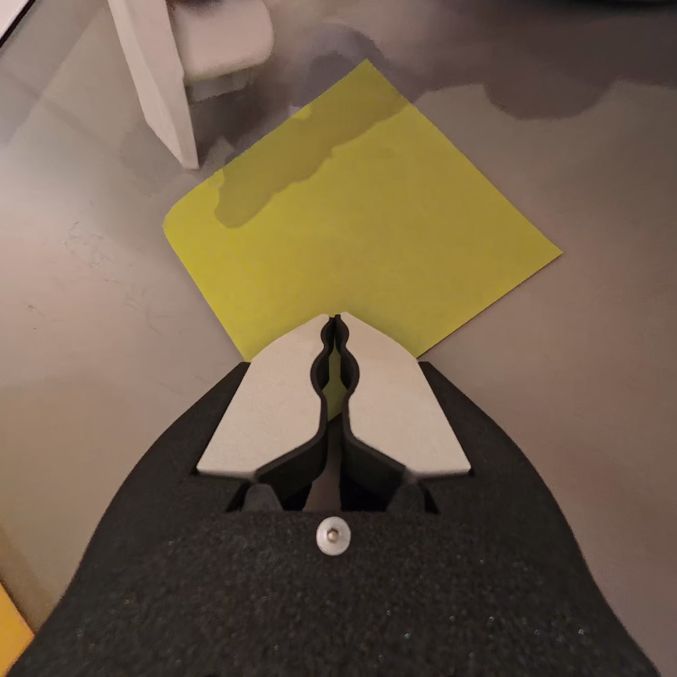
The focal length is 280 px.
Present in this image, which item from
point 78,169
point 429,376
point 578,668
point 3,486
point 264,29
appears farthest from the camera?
point 78,169

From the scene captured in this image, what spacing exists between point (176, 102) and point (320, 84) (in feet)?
0.309

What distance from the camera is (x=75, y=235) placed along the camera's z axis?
0.182 metres

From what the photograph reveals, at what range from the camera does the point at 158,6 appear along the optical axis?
0.317 ft

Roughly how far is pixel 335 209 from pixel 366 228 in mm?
21

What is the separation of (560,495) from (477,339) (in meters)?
0.073

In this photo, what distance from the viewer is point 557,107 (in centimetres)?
14.2

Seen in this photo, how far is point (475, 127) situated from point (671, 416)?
159mm

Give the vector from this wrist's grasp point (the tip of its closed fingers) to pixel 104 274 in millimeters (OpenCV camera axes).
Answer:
(-142, -29, 31)

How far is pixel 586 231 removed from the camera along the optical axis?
0.433 ft

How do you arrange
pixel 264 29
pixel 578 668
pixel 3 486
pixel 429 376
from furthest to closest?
pixel 3 486 → pixel 264 29 → pixel 429 376 → pixel 578 668

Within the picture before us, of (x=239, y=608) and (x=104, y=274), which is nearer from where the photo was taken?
(x=239, y=608)

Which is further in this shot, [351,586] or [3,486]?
[3,486]

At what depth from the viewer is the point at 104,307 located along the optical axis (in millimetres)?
171

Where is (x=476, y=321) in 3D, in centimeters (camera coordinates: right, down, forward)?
(6.6, -0.8, 13.5)

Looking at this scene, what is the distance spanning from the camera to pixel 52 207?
0.617ft

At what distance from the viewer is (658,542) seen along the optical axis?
112 mm

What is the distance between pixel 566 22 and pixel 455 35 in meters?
0.054

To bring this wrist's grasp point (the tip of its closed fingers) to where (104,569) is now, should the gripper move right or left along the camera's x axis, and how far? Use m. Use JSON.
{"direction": "left", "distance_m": 0.039}

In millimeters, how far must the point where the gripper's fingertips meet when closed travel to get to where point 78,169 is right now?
205

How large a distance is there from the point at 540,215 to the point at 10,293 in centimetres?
31.5

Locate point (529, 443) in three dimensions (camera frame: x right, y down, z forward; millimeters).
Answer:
(84, 46, 124)

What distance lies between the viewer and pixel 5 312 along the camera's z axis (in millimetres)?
183

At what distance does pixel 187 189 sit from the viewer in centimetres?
17.3

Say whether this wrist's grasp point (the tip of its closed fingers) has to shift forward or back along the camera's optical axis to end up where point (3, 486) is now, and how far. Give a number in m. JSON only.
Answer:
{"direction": "forward", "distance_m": 0.022}

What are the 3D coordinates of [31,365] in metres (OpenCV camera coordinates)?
(-0.187, 0.017, 0.174)

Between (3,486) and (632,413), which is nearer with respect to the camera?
(632,413)
